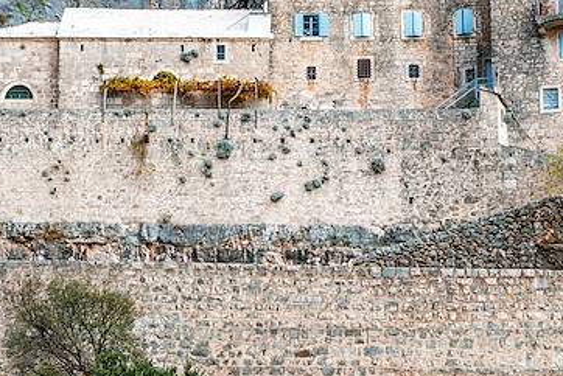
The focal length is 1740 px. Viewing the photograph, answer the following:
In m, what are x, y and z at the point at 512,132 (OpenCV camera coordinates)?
(7.74, -1.85, 58.02)

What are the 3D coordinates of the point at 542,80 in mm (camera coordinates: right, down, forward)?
(8871, -3680, 58945)

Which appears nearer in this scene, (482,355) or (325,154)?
(482,355)

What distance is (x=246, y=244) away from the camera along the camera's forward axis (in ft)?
179

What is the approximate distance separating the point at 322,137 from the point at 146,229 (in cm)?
636

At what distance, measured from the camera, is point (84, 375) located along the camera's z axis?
38845mm

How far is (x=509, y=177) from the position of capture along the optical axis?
55.1 metres

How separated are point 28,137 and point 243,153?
22.7 feet

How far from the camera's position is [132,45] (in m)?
60.8

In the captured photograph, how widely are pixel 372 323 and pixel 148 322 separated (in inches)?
211

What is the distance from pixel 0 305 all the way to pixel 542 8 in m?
25.0

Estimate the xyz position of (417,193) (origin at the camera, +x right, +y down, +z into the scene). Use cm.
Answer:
(433, 17, 5515)

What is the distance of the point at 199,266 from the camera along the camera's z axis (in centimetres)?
4194

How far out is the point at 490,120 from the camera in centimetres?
5599

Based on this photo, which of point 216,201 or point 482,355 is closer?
point 482,355

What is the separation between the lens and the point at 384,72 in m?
61.1

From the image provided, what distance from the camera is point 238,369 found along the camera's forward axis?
4118 cm

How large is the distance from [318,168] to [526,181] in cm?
664

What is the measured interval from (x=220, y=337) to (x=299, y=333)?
1.89 m

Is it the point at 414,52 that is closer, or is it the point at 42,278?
the point at 42,278

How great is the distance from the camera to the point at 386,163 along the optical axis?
55.4m
